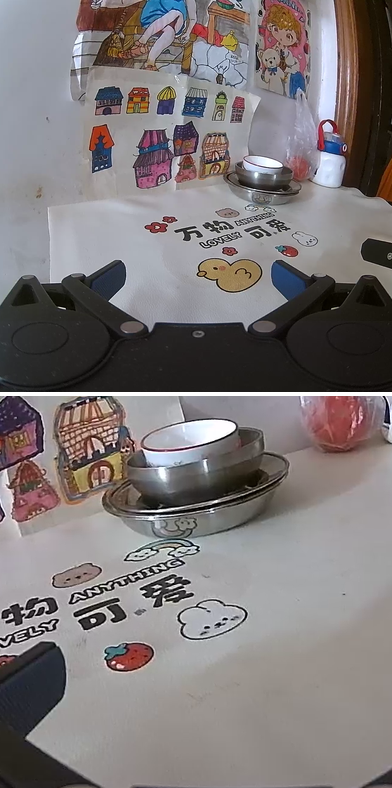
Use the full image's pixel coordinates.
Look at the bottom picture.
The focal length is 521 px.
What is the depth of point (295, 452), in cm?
61.5
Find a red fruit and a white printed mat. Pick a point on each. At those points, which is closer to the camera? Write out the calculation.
Red fruit: at (339, 421), depth ≈ 54.8 cm
White printed mat: at (367, 596), depth ≈ 30.1 cm
Depths: 30.1 < 54.8
Closer: white printed mat
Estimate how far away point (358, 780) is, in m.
0.177
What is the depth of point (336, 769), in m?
0.185
